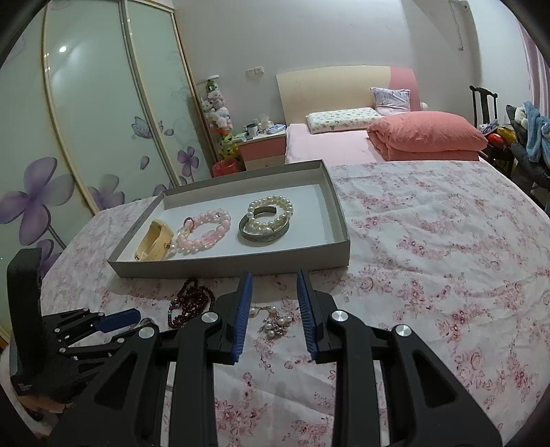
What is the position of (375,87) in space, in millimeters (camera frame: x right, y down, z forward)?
(998, -1347, 1612)

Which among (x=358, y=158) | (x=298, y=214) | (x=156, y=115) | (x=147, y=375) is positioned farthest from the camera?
(x=156, y=115)

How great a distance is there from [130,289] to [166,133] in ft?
5.36

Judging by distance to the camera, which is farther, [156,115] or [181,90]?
[181,90]

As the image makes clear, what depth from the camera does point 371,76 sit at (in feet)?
5.11

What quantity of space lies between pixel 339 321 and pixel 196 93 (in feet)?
7.93

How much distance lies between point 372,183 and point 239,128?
2111 mm

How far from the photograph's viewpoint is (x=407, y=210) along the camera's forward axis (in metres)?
0.24

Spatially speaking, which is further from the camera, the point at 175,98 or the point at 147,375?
the point at 175,98

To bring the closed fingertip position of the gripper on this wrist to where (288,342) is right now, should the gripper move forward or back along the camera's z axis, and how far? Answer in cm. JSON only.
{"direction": "forward", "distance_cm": 2.3}

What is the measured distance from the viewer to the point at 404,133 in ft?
2.82

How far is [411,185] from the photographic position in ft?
0.95

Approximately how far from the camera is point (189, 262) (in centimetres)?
21.0

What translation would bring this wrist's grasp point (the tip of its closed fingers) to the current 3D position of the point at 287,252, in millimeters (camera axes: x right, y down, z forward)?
(11, -10, 62)

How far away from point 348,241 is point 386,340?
12.3 cm

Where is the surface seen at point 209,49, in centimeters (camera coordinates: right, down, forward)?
(-68.3, -181.8, 158.5)

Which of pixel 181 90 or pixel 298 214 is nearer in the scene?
pixel 298 214

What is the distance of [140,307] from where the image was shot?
0.679ft

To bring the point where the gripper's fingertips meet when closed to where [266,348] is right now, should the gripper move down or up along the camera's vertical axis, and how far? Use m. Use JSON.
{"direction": "down", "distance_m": 0.065}

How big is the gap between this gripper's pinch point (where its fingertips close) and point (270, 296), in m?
0.07

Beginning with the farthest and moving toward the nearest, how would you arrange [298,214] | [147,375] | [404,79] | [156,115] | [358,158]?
[404,79]
[156,115]
[358,158]
[298,214]
[147,375]

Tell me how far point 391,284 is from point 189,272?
0.691ft

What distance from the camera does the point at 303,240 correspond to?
246mm

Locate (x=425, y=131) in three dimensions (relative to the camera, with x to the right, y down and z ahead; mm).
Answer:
(781, -477, 820)

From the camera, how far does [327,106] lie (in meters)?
1.82

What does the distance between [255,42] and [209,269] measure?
2.28 meters

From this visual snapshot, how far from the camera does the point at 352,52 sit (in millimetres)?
1487
